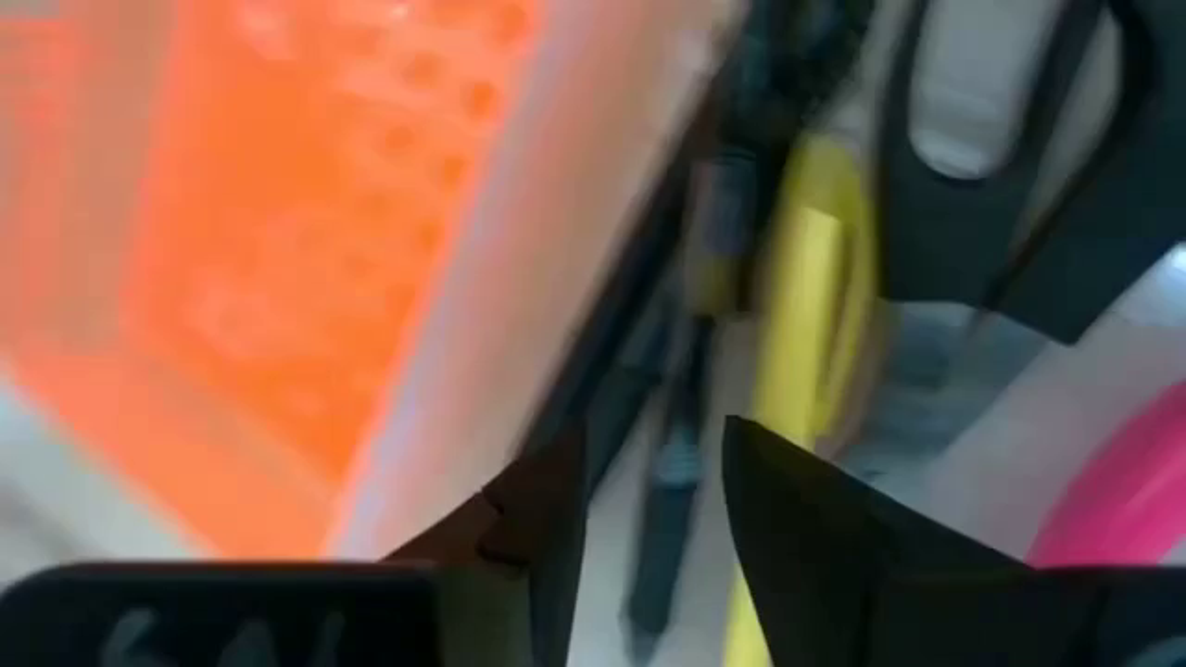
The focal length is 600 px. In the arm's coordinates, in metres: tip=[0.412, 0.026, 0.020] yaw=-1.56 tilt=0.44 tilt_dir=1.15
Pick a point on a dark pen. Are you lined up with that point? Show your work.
Dark pen: at (662, 501)
Going straight down, the gripper lands at: (669, 424)
Offset right in the image ≈ -0.001 m
Offset up in the image ≈ -0.017 m
Image right, in the arm's axes = (cos(yaw), sin(yaw)) = (cos(-1.56), sin(-1.56)) = (0.011, -1.000)
Image up, in the arm's axes = (-sin(yaw), cos(yaw)) = (1.000, 0.011)
Move = offset right · image right + offset up · image up = -0.001 · (0.011, -1.000) + (-0.017) · (1.000, 0.011) = (-0.017, 0.001) m
Target = tip + move = (0.412, 0.026) + (-0.017, 0.001) = (0.395, 0.027) m
Distance to move = √((-0.017)² + 0.001²) = 0.017 m
Lined up (within 0.02 m)? 0.017 < 0.02, so yes
